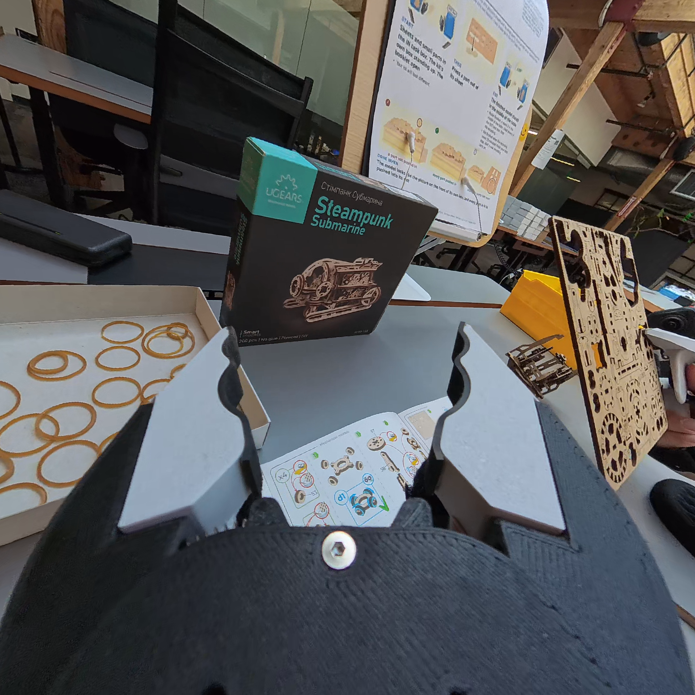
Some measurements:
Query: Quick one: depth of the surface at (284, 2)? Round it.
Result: Approx. 2.89 m
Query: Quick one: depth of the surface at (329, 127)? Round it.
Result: Approx. 3.75 m
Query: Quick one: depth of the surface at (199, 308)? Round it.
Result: Approx. 0.28 m
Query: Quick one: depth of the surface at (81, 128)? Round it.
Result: Approx. 1.07 m
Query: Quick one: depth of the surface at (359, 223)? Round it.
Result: Approx. 0.26 m
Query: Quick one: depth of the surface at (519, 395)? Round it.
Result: Approx. 0.09 m
